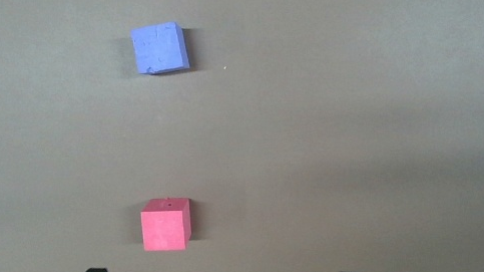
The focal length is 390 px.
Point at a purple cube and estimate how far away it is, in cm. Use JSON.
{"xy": [159, 48], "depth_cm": 51.2}
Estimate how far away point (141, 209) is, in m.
0.61
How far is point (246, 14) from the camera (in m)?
0.56
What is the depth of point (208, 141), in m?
0.59
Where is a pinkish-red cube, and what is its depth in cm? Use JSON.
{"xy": [165, 224], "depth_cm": 55.1}
